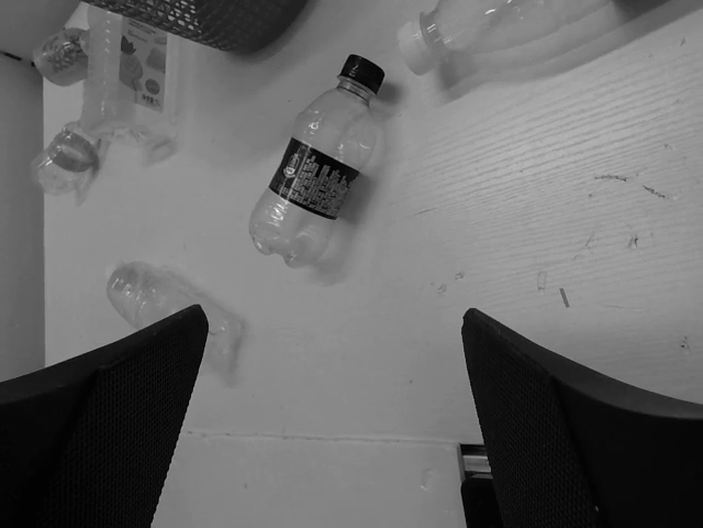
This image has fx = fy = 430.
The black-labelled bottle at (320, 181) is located 170 mm from the end effector's fingertips.
